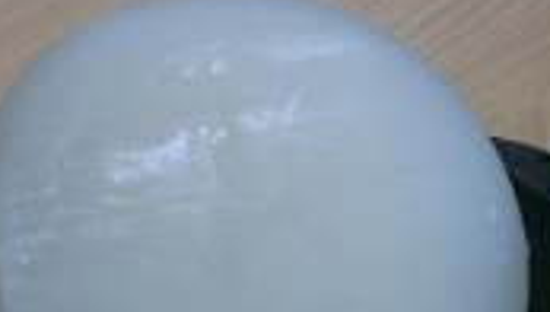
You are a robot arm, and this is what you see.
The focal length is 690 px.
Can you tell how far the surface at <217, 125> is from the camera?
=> Around 2.9 inches
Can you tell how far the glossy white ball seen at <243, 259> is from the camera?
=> Around 2.8 inches
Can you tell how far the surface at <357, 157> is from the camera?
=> Around 3.0 inches
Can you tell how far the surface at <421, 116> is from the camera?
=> Around 3.2 inches
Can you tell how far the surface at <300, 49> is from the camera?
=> Around 3.2 inches
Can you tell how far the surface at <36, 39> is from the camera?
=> Around 8.8 inches
